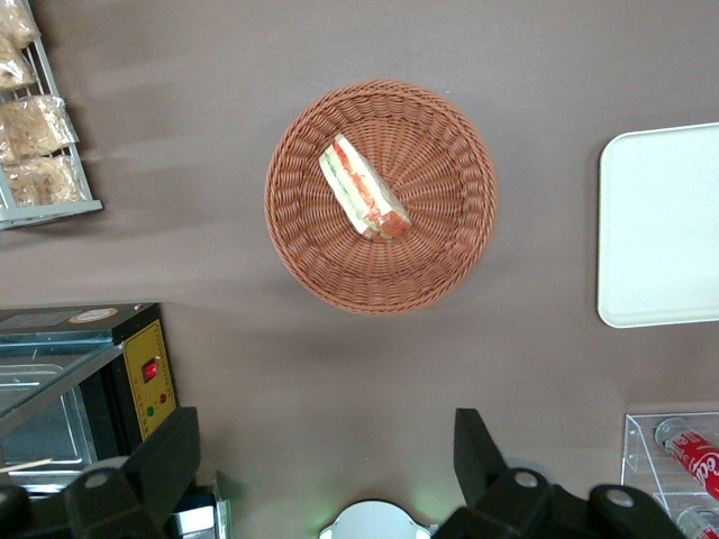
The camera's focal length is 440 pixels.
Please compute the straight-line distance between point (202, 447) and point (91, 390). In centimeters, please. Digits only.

23.5

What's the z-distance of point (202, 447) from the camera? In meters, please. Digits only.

0.727

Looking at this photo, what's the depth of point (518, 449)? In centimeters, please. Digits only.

68.5

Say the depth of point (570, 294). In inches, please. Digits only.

24.3

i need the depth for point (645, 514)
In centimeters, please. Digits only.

9.0

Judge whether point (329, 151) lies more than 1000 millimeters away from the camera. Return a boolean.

false

